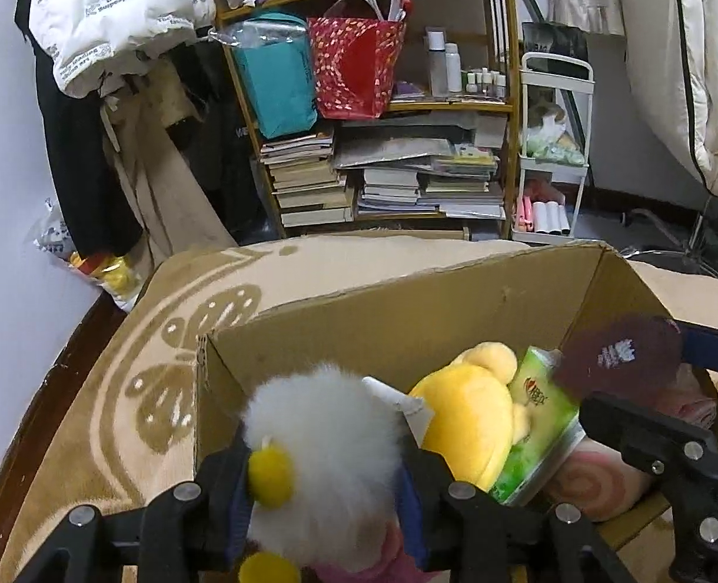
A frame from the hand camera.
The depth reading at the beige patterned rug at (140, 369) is 31.6 centimeters.
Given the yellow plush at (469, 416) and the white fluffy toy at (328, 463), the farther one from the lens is the yellow plush.
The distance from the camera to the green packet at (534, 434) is 15.4 centimeters.
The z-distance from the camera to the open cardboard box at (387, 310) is 18.3 centimeters.
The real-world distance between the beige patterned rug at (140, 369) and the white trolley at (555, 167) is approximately 96.7 centimeters.
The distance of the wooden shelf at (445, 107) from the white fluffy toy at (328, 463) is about 89.1 centimeters.
